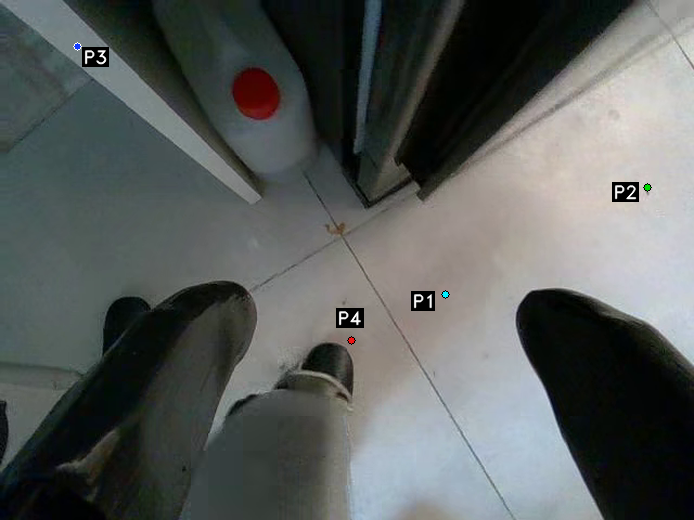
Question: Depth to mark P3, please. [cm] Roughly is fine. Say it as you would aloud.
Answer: Nineteen centimetres.

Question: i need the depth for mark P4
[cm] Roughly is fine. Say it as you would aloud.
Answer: Sixty-two centimetres.

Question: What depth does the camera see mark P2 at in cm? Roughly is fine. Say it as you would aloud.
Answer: Sixty-two centimetres.

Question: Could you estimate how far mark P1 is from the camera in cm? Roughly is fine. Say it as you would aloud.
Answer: Sixty-two centimetres.

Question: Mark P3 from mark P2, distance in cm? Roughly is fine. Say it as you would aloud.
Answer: Seventy centimetres.

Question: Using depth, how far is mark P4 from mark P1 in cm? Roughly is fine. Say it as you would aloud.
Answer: Fifteen centimetres.

